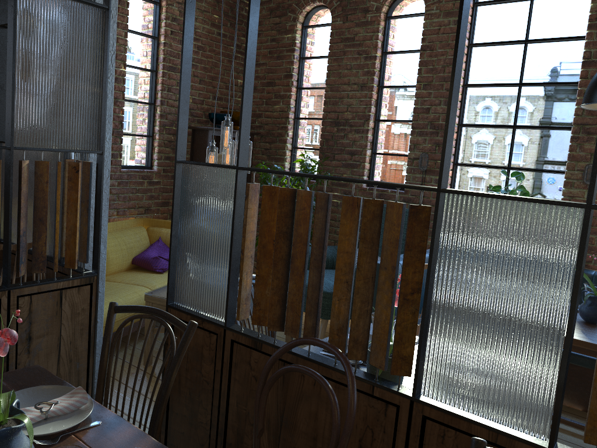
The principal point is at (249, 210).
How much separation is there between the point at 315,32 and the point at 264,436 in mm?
4366

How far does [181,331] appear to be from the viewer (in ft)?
6.85

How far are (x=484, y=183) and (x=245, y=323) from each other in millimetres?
3047

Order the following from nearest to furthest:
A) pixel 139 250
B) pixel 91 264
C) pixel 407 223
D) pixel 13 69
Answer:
pixel 407 223
pixel 13 69
pixel 91 264
pixel 139 250

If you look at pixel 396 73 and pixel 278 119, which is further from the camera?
pixel 278 119

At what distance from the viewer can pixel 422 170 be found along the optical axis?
4.44 meters

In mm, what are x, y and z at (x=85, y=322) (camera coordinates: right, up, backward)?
(-797, -544, -2505)

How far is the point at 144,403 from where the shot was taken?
172cm

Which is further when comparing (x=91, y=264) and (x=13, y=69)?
(x=91, y=264)

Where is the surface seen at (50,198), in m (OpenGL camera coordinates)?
(-1.06, 0.07, -2.74)

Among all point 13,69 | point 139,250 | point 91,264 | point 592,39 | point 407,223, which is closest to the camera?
point 407,223

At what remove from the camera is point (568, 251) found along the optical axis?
1224 millimetres

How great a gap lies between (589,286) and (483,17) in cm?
251

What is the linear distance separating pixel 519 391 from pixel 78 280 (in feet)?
6.17

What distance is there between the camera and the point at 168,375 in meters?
1.69

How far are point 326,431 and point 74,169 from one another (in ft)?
5.09

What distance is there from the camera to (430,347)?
4.76 ft

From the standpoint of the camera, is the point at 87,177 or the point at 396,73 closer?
the point at 87,177

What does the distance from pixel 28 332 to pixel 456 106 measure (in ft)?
6.42

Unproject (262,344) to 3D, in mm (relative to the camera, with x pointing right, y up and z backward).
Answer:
(47, -470, -1807)

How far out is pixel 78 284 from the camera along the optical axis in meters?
2.44

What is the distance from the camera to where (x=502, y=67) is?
14.1 ft

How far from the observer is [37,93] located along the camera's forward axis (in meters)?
2.17
